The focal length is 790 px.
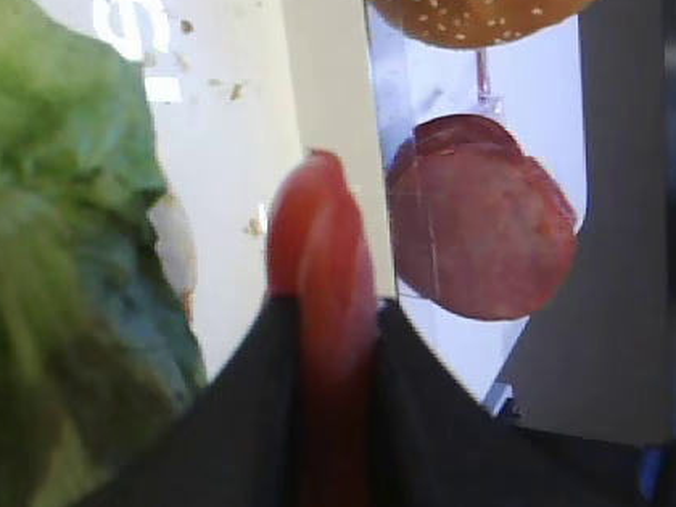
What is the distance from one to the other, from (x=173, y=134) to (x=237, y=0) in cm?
4.7

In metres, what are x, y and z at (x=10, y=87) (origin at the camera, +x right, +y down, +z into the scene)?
(-0.049, -0.025, 0.117)

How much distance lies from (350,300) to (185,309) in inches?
3.14

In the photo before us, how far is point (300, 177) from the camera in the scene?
0.366 ft

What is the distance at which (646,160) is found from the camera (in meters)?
1.28

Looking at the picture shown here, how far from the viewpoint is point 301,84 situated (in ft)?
0.79

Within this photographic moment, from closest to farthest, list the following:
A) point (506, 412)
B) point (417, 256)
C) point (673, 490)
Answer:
point (417, 256) → point (673, 490) → point (506, 412)

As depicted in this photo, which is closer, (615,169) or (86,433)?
(86,433)

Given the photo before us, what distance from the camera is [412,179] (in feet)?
0.87

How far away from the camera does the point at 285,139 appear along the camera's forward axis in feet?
0.79

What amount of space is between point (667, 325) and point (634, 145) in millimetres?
350

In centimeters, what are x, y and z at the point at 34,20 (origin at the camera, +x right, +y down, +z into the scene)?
(-4.8, -3.7, 12.3)

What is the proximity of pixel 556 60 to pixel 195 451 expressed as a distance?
0.54 m

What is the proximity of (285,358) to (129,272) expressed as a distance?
0.06m

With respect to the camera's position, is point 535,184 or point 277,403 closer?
point 277,403

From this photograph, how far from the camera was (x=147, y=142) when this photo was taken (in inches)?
5.56

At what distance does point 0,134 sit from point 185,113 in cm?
8.6

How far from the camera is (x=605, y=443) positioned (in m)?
0.51

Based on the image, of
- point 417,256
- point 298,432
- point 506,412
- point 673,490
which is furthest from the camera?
point 506,412

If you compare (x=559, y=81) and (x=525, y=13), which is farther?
(x=559, y=81)

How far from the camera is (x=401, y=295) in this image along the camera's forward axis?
280 mm

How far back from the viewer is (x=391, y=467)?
0.08 meters

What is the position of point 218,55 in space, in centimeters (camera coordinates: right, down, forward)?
(-3.2, -5.3, 20.8)
